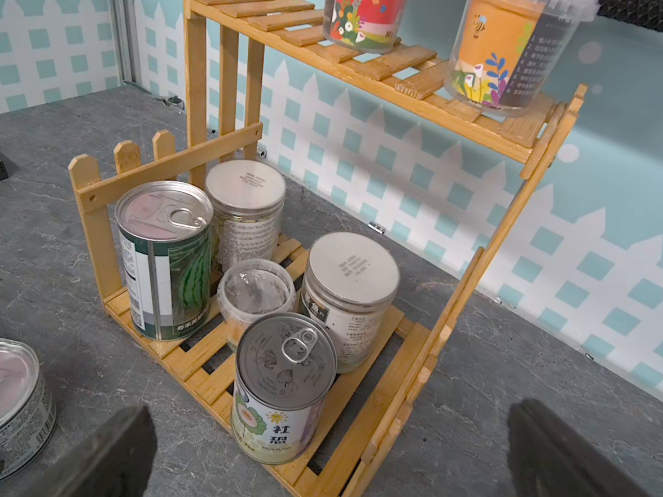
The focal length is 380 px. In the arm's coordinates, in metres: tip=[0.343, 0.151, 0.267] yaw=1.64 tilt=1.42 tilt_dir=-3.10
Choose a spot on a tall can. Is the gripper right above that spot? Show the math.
Tall can: at (162, 255)
Where the gripper would land: below the picture
Gap right in the picture ≈ -0.111 m
Gap up in the picture ≈ 0.178 m
Picture right, in the arm's axes = (cos(yaw), sin(yaw)) = (cos(1.64), sin(1.64)) = (-0.069, 0.998)
Picture up, in the arm's axes = (-sin(yaw), cos(yaw)) = (-0.998, -0.069)
Move = gap right · picture right + gap up · picture up = -0.111 · (-0.069, 0.998) + 0.178 · (-0.998, -0.069) = (-0.170, -0.123) m
Goal = tip + move = (0.343, 0.151) + (-0.170, -0.123) = (0.173, 0.028) m
Distance to move = √((-0.170)² + (-0.123)²) = 0.210 m
Lined up (within 0.02 m)? 0.210 ≥ 0.02, so no
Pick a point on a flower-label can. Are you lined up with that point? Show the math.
Flower-label can: at (282, 388)
Where the gripper would land: below the picture
Gap right in the picture ≈ -0.004 m
Gap up in the picture ≈ 0.104 m
Picture right, in the arm's axes = (cos(yaw), sin(yaw)) = (cos(1.64), sin(1.64)) = (-0.069, 0.998)
Picture up, in the arm's axes = (-sin(yaw), cos(yaw)) = (-0.998, -0.069)
Move = gap right · picture right + gap up · picture up = -0.004 · (-0.069, 0.998) + 0.104 · (-0.998, -0.069) = (-0.104, -0.011) m
Goal = tip + move = (0.343, 0.151) + (-0.104, -0.011) = (0.239, 0.140) m
Distance to move = √((-0.104)² + (-0.011)²) = 0.105 m
Lined up (within 0.02 m)? 0.105 ≥ 0.02, so no
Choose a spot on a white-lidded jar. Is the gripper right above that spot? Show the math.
White-lidded jar: at (247, 207)
Where the gripper would land: below the picture
Gap right in the picture ≈ -0.060 m
Gap up in the picture ≈ 0.265 m
Picture right, in the arm's axes = (cos(yaw), sin(yaw)) = (cos(1.64), sin(1.64)) = (-0.069, 0.998)
Picture up, in the arm's axes = (-sin(yaw), cos(yaw)) = (-0.998, -0.069)
Move = gap right · picture right + gap up · picture up = -0.060 · (-0.069, 0.998) + 0.265 · (-0.998, -0.069) = (-0.260, -0.078) m
Goal = tip + move = (0.343, 0.151) + (-0.260, -0.078) = (0.083, 0.073) m
Distance to move = √((-0.260)² + (-0.078)²) = 0.271 m
Lined up (within 0.02 m)? 0.271 ≥ 0.02, so no
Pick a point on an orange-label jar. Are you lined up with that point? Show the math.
Orange-label jar: at (522, 36)
Where the gripper would land: below the picture
Gap right in the picture ≈ 0.083 m
Gap up in the picture ≈ 0.161 m
Picture right, in the arm's axes = (cos(yaw), sin(yaw)) = (cos(1.64), sin(1.64)) = (-0.069, 0.998)
Picture up, in the arm's axes = (-sin(yaw), cos(yaw)) = (-0.998, -0.069)
Move = gap right · picture right + gap up · picture up = 0.083 · (-0.069, 0.998) + 0.161 · (-0.998, -0.069) = (-0.166, 0.072) m
Goal = tip + move = (0.343, 0.151) + (-0.166, 0.072) = (0.177, 0.223) m
Distance to move = √((-0.166)² + 0.072²) = 0.181 m
Lined up (within 0.02 m)? 0.181 ≥ 0.02, so no
